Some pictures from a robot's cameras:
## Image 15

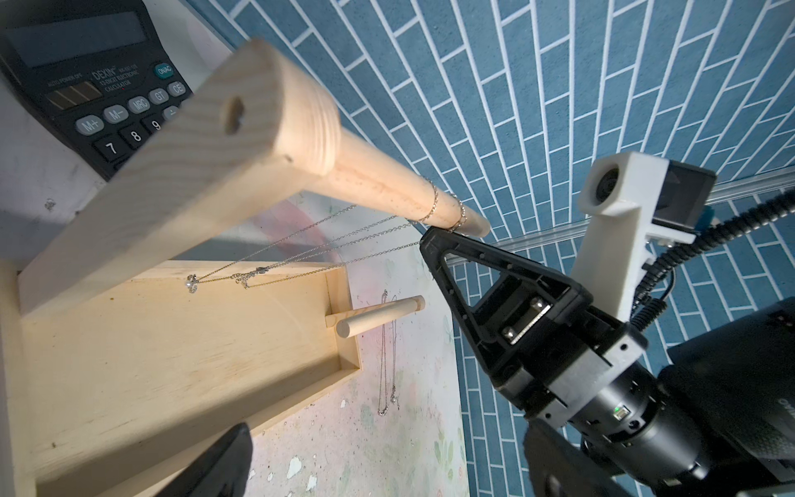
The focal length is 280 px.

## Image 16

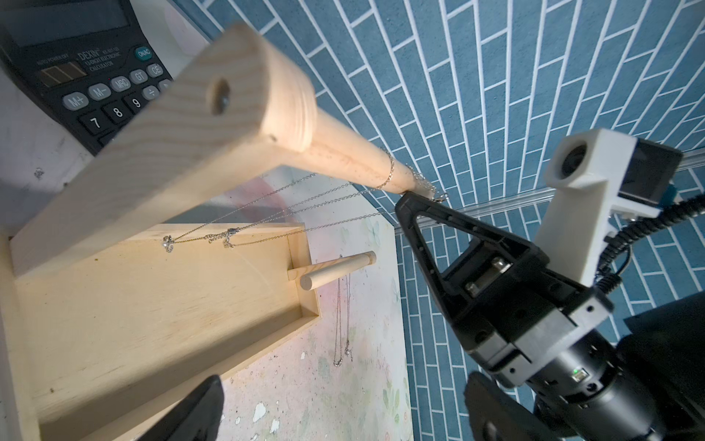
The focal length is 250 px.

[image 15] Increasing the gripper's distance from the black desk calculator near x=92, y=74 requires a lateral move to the right.
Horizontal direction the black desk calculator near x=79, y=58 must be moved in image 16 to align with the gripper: right.
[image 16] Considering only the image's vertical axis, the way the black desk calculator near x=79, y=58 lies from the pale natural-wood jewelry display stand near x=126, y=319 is up.
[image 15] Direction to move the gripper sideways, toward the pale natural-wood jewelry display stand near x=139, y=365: left.
